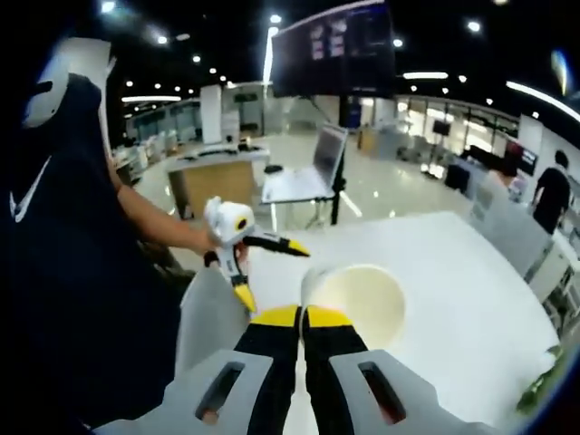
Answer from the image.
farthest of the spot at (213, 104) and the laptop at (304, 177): The spot at (213, 104).
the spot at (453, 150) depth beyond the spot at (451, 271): 3.25 m.
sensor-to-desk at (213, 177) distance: 1.91 m.
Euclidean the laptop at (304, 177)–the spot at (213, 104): 6.91 m.
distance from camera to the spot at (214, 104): 5.56 m.
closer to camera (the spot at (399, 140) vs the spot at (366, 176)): The spot at (366, 176).
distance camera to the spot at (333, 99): 5.34 m.
